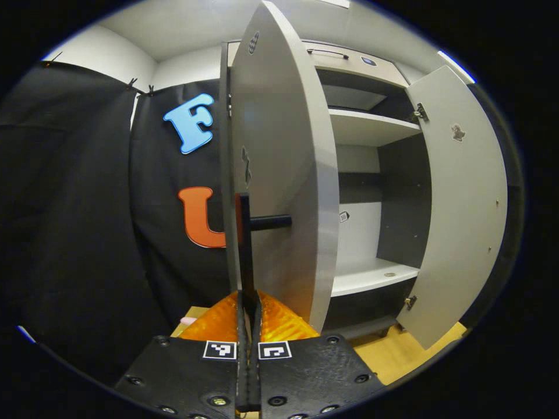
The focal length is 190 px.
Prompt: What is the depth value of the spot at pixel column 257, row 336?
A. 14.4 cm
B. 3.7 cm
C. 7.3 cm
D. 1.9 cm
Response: C

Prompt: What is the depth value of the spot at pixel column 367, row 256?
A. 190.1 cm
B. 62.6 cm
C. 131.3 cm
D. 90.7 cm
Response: B

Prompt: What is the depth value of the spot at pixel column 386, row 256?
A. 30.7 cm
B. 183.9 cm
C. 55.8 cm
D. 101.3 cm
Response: C

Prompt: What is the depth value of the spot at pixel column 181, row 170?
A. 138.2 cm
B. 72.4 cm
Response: B

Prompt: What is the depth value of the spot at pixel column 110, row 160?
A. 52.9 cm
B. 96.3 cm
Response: A

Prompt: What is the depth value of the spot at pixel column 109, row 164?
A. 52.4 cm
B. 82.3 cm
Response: A

